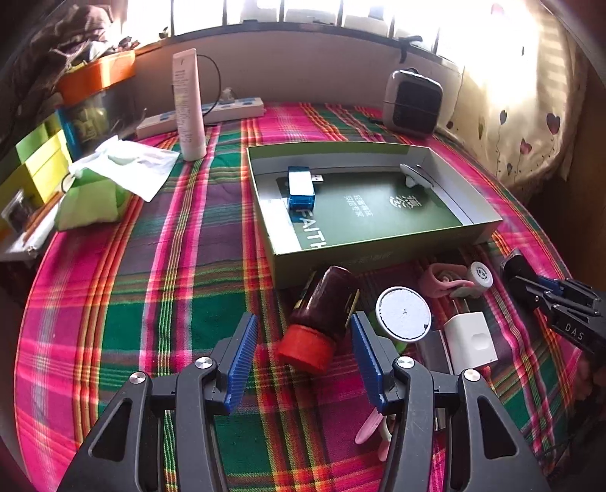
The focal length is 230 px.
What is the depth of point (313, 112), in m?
0.42
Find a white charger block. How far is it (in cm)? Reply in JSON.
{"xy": [470, 341], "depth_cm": 11.4}
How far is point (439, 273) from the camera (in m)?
0.16
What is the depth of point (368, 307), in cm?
14.8
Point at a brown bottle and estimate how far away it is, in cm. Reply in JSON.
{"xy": [328, 303], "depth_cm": 11.6}
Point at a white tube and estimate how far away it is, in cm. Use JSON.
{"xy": [188, 106], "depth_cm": 20.3}
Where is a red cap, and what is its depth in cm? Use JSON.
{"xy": [305, 346], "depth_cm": 10.5}
